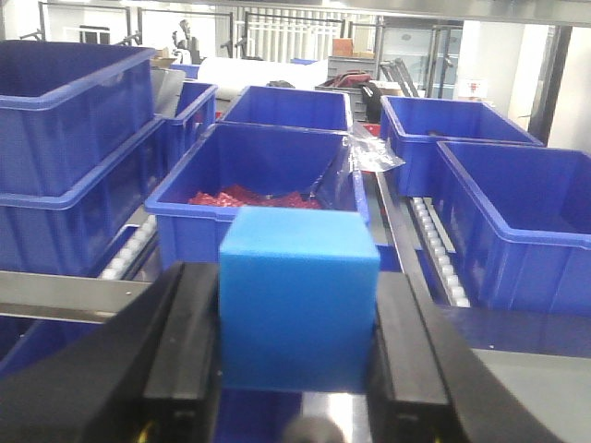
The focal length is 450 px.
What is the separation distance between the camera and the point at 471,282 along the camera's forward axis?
82.1cm

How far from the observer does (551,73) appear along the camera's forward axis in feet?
4.379

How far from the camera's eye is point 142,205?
103.7 cm

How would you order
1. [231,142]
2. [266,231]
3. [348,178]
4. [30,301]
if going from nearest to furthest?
[266,231]
[30,301]
[348,178]
[231,142]

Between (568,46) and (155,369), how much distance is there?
1.580 meters

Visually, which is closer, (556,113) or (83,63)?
(83,63)

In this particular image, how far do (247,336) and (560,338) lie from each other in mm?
713

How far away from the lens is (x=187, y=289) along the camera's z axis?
0.102m

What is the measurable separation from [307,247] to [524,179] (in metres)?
1.153

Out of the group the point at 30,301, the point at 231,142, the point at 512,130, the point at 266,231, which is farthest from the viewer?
the point at 512,130

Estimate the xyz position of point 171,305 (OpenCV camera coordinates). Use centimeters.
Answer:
(-2.4, 2.2, 9.6)

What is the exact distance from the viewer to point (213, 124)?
1.101 meters

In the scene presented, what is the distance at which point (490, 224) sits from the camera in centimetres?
71.7

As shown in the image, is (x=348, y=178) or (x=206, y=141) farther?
(x=206, y=141)

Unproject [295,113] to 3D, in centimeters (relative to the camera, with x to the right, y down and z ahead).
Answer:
(3.6, -29.0, 151.6)

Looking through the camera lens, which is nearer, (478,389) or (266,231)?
(478,389)

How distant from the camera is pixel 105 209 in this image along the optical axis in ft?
2.751

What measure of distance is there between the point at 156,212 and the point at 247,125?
0.472 m

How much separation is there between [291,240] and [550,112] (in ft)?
4.979

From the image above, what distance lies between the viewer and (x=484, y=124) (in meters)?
1.426

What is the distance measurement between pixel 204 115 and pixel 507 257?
94.6 cm

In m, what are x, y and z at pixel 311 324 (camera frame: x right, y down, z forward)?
(0.006, 0.026, 0.098)

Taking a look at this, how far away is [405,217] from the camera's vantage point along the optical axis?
1091 millimetres
